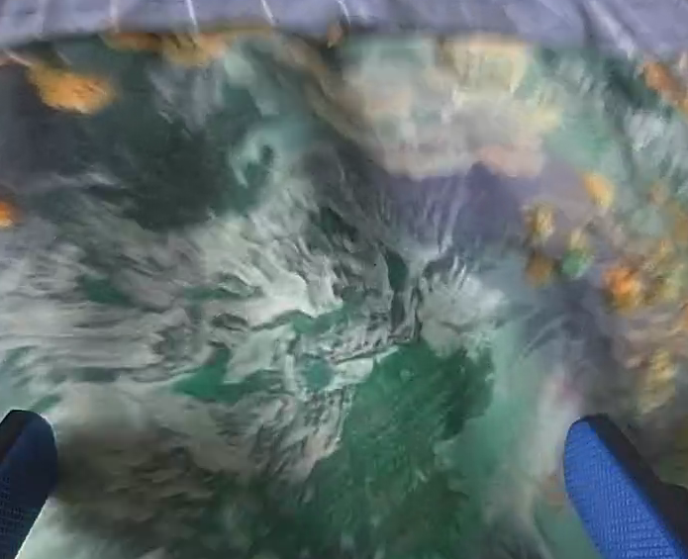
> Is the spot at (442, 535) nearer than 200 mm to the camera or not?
yes
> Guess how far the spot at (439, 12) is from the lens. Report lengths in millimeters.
approximately 399 mm
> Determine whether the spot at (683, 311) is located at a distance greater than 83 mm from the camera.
yes
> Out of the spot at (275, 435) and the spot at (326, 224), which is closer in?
the spot at (275, 435)
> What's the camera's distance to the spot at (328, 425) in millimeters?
approximately 142 mm
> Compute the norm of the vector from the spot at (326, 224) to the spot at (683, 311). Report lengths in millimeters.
approximately 121 mm
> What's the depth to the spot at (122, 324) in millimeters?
approximately 146 mm
